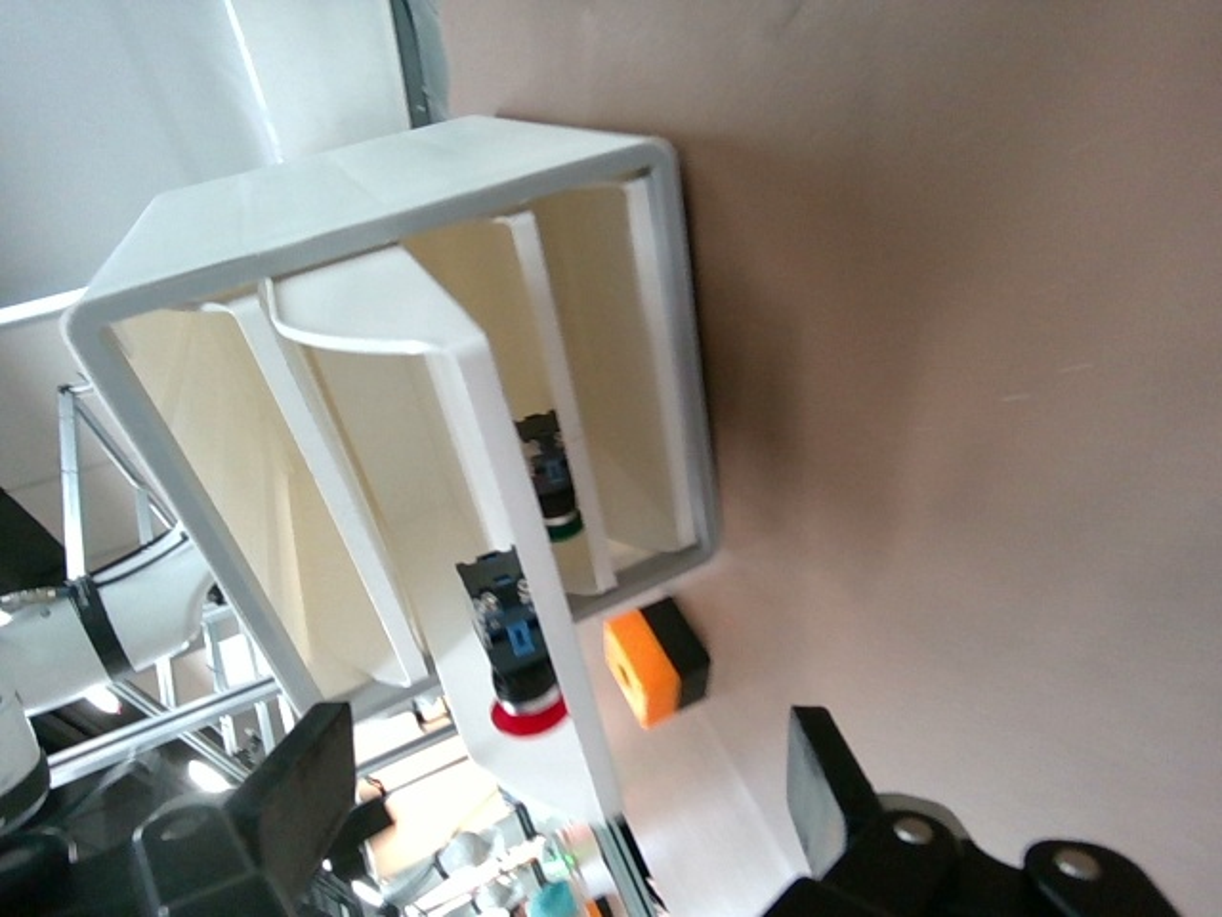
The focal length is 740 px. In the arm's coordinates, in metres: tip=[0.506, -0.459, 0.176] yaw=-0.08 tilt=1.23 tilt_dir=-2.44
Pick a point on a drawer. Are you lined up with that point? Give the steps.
Drawer: at (480, 421)
Spot straight below the gripper: (1117, 473)
Gap right in the picture ≈ -0.107 m
Gap up in the picture ≈ 0.002 m
Picture right, in the arm's axes = (cos(yaw), sin(yaw)) = (cos(-0.08), sin(-0.08)) = (0.997, -0.080)
Picture up, in the arm's axes = (-sin(yaw), cos(yaw)) = (0.080, 0.997)
Move = gap right × picture right + gap up × picture up = -0.107 × (0.997, -0.080) + 0.002 × (0.080, 0.997) = (-0.107, 0.011) m
New position = tip + move = (0.506, -0.459) + (-0.107, 0.011) = (0.399, -0.448) m
Length of the move = √((-0.107)² + 0.011²) = 0.108 m
Lined up (within 0.02 m)? 0.108 ≥ 0.02, so no
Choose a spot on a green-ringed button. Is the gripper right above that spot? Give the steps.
Green-ringed button: at (552, 488)
Spot straight below the gripper: (1117, 473)
Gap right in the picture ≈ -0.220 m
Gap up in the picture ≈ -0.172 m
Picture right, in the arm's axes = (cos(yaw), sin(yaw)) = (cos(-0.08), sin(-0.08)) = (0.997, -0.080)
Picture up, in the arm's axes = (-sin(yaw), cos(yaw)) = (0.080, 0.997)
Move = gap right × picture right + gap up × picture up = -0.220 × (0.997, -0.080) + (-0.172) × (0.080, 0.997) = (-0.233, -0.154) m
New position = tip + move = (0.506, -0.459) + (-0.233, -0.154) = (0.273, -0.613) m
Length of the move = √((-0.233)² + (-0.154)²) = 0.279 m
Lined up (within 0.02 m)? 0.279 ≥ 0.02, so no
